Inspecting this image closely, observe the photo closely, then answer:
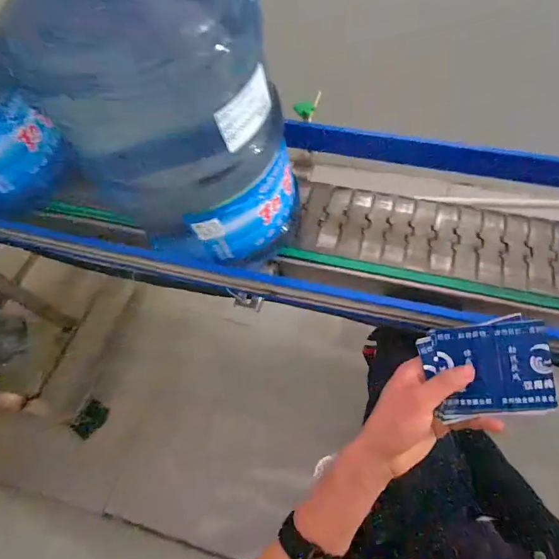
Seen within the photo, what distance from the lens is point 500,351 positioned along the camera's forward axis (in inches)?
12.77

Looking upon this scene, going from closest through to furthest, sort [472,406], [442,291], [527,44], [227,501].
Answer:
1. [472,406]
2. [442,291]
3. [527,44]
4. [227,501]

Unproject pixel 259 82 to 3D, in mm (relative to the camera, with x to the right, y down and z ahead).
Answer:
(-20, -225, 453)

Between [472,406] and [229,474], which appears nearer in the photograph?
[472,406]

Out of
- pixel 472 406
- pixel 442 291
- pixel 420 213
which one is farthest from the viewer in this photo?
pixel 420 213

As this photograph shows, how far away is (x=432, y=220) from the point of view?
65.0 centimetres

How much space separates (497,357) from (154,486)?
4.679 feet

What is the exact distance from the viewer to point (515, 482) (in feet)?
1.662

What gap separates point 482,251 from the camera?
603 mm

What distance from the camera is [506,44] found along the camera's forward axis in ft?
3.324

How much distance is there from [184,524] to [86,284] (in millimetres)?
903

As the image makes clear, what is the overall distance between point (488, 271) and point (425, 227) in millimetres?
129

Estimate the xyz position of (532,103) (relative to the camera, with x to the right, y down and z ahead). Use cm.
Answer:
(72.5, -50.6, 102.3)

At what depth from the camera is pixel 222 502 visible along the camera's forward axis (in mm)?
1437

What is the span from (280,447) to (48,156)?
1.221 m

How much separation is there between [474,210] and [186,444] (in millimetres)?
1316

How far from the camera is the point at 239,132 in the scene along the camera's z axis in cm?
44.4

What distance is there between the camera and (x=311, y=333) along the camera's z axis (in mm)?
1558

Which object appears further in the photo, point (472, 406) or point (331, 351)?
point (331, 351)

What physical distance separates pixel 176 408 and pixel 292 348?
0.487 metres

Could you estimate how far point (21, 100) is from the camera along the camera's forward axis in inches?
28.18

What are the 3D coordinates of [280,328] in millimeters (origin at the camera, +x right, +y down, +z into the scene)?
(13, 200, 1579)

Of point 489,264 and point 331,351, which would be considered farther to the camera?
point 331,351
